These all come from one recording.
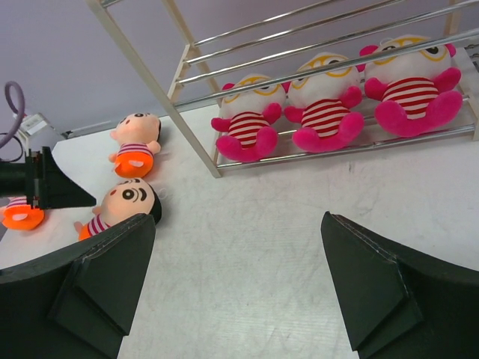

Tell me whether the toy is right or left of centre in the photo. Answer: Right
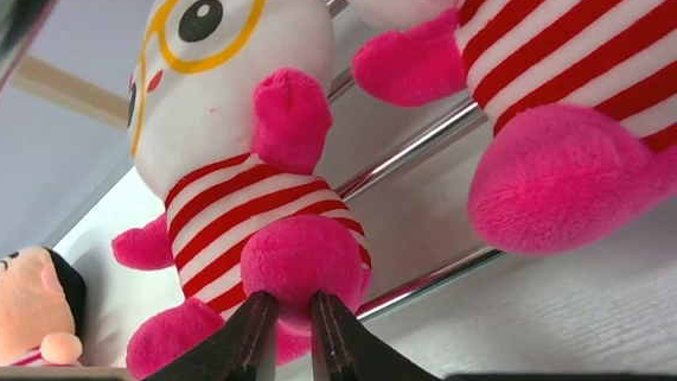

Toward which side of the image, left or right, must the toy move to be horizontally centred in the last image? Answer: Right
